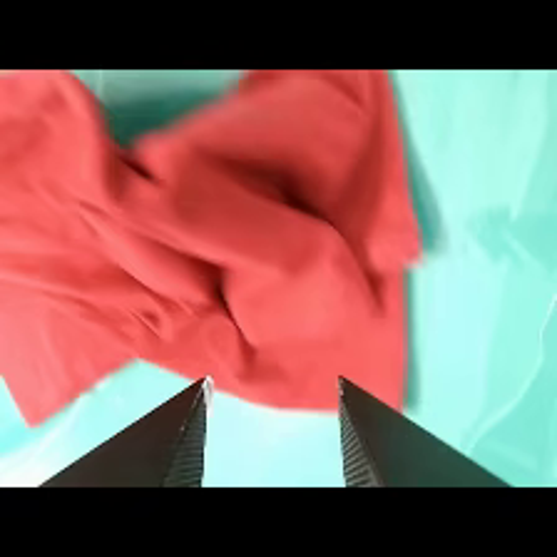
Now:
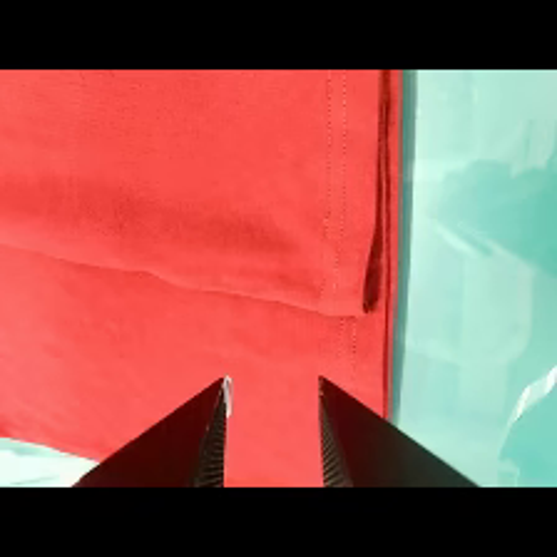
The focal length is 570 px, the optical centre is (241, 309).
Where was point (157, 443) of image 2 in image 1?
on the gripper
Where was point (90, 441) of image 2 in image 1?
hidden
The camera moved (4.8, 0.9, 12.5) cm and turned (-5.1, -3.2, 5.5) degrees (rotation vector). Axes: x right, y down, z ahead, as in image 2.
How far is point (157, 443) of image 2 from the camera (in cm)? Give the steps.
In image 1: it moves with the camera, so can't triangulate
Depth by eye ≈ 12.2 cm
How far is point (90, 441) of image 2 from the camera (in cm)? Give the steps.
In image 1: hidden, so can't triangulate
Depth by eye ≈ 37.3 cm
